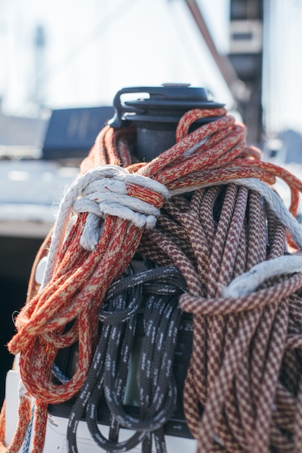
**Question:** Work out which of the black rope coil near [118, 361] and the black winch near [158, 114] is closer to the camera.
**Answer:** That's the black rope coil.

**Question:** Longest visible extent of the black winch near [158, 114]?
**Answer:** I'd guess 19.1 centimeters.

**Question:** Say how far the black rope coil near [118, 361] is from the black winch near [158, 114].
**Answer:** approx 43.8 centimeters

